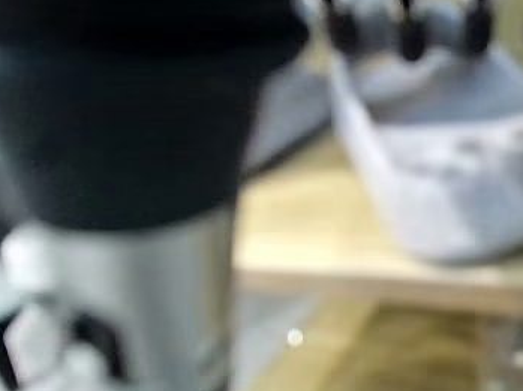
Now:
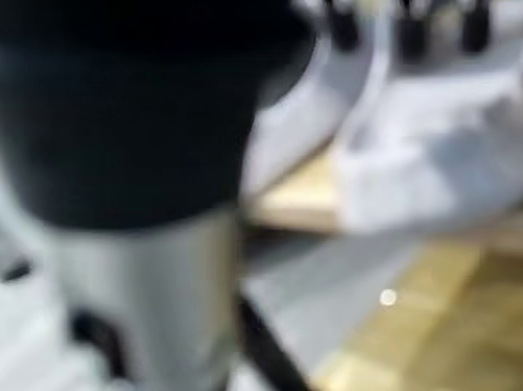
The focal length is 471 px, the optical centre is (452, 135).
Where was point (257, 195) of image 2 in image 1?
hidden
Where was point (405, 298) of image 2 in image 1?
[310, 337]
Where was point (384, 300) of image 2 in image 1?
[291, 340]
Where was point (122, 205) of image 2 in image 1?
on the gripper
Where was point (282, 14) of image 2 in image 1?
on the gripper
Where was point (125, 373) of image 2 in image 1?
on the gripper
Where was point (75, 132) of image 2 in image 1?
on the gripper
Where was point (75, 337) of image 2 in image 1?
on the gripper
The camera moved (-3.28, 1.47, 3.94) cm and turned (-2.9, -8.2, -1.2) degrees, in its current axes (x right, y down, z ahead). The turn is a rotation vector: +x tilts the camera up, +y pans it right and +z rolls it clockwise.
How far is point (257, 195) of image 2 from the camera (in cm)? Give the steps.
In image 1: hidden, so can't triangulate
Depth ≈ 25.9 cm
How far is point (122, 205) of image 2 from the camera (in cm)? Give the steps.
In image 1: it moves with the camera, so can't triangulate
Depth ≈ 7.0 cm
